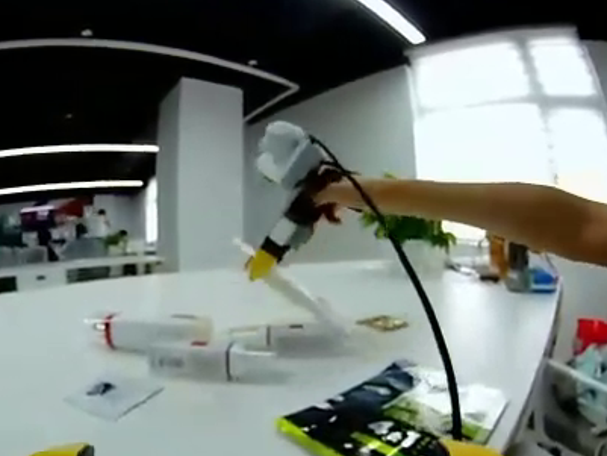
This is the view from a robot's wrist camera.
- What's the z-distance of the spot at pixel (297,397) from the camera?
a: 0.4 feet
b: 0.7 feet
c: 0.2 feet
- b: 0.7 feet
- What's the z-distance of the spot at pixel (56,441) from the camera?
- 0.4 feet
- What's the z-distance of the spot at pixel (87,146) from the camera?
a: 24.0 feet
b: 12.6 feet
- b: 12.6 feet
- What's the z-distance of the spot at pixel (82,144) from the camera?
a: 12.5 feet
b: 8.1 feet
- a: 12.5 feet
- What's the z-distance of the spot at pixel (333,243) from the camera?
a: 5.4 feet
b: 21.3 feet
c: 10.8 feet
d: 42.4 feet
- c: 10.8 feet
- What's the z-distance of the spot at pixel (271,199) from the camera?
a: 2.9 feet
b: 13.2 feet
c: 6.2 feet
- b: 13.2 feet
